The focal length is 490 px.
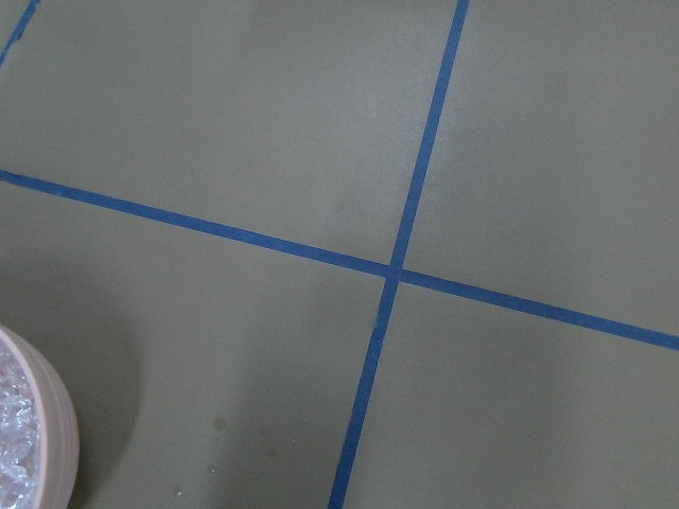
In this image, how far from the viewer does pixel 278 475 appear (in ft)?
1.131

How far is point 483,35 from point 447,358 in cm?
28.8

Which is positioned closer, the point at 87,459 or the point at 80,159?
the point at 87,459

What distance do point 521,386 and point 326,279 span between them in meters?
0.163

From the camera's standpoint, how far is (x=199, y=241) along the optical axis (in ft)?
1.299

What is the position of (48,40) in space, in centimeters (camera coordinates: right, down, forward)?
(-27.6, -20.0, 46.1)

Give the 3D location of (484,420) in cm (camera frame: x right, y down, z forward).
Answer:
(10.2, 11.9, 34.8)

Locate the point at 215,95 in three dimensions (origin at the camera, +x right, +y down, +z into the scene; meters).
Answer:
(-0.110, -0.139, 0.434)

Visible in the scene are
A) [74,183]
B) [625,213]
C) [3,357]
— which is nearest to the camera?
[3,357]

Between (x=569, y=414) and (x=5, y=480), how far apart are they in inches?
15.05

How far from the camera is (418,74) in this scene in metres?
0.430

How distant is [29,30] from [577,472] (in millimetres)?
601

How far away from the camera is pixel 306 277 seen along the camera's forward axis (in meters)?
0.383

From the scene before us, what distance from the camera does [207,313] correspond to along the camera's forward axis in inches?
14.93

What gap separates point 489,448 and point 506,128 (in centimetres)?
25.2

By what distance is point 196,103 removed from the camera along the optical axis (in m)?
0.433

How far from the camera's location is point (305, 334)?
371 millimetres

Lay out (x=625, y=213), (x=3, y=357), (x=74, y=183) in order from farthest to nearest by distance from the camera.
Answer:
(x=74, y=183), (x=625, y=213), (x=3, y=357)

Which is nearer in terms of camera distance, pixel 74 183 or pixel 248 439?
pixel 248 439

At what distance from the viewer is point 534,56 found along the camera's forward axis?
0.429 metres

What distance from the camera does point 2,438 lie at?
1.065 feet

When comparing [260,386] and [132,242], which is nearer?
[260,386]

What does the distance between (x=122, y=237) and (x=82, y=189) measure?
0.059 metres
